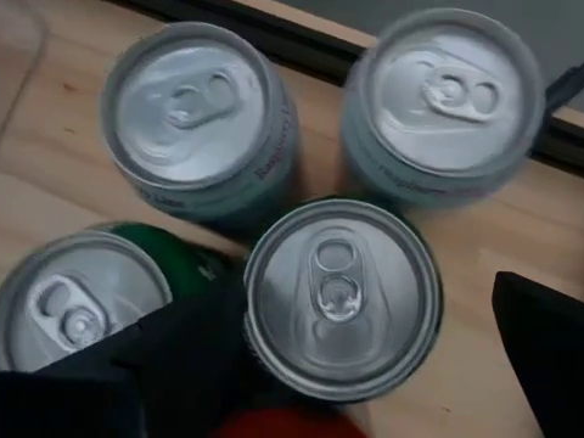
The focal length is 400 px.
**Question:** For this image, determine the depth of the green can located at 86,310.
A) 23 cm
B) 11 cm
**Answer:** B)

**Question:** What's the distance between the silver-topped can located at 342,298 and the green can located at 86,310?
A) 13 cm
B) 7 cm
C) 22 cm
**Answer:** B)

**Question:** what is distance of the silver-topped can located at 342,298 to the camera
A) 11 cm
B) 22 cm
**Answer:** A)

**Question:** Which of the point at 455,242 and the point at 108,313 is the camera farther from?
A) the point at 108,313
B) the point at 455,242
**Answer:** B)

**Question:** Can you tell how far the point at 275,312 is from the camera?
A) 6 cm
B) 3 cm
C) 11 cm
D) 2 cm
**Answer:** C)

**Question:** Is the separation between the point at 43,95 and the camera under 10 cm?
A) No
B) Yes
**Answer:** A)

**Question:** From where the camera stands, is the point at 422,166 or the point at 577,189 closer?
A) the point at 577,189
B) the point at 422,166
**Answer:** B)

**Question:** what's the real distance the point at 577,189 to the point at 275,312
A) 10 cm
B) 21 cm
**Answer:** B)

